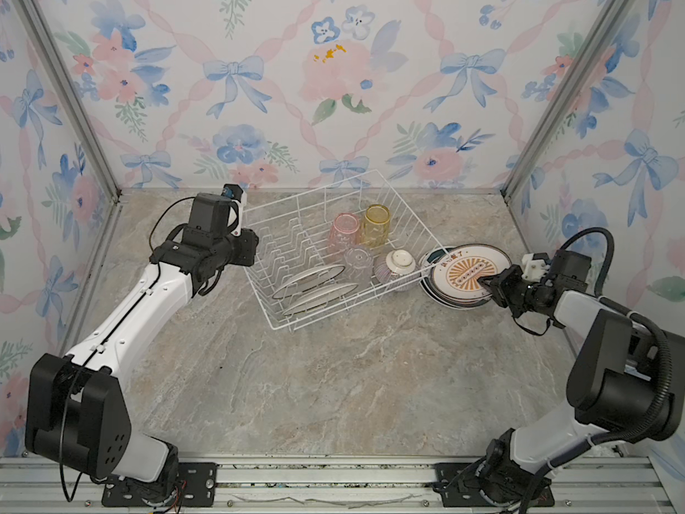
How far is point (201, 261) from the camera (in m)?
0.597
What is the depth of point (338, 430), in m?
0.819
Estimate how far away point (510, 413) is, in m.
0.838
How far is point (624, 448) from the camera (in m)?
0.842
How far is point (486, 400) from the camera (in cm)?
85.8
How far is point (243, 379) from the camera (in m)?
0.881
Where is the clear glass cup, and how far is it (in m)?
(354, 267), 0.932 m
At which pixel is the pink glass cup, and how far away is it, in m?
(345, 232), 0.988 m
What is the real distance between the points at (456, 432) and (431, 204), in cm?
62.3
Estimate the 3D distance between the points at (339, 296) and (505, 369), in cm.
38.9
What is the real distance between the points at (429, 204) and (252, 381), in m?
0.711
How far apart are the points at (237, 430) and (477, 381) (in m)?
0.513
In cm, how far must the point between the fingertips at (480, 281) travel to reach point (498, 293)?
9.4
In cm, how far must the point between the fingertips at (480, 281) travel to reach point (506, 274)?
10.2
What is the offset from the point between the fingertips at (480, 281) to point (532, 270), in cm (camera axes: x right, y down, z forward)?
7.7, -3.1, -7.3
